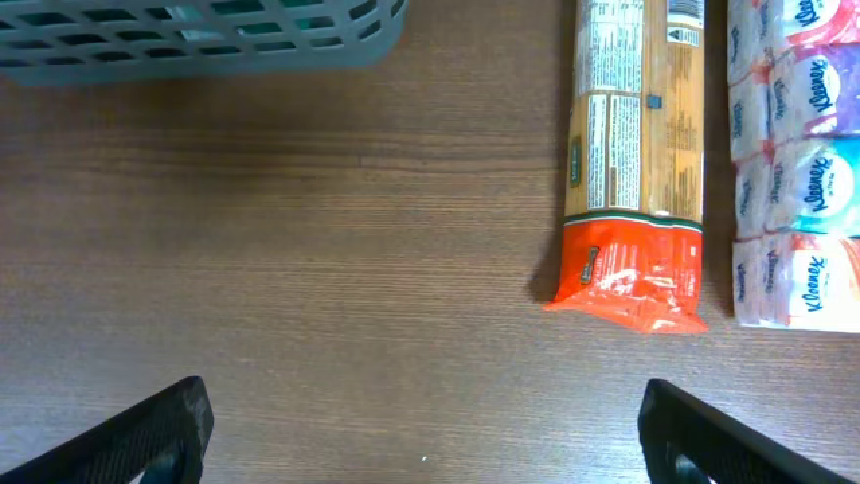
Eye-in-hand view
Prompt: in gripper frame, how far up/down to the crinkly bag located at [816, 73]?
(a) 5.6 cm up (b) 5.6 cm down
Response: a

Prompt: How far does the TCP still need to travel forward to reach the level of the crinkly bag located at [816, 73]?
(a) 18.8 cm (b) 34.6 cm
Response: a

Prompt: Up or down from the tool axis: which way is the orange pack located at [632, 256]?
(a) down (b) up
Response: a

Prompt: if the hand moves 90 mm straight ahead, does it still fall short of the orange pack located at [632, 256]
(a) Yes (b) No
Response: a

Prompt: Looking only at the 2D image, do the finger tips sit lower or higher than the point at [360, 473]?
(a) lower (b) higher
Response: b

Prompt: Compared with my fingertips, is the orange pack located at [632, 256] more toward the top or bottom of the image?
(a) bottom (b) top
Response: b

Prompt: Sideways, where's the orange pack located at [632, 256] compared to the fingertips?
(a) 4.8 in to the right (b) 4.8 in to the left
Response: a

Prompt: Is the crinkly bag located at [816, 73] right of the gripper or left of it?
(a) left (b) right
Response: b

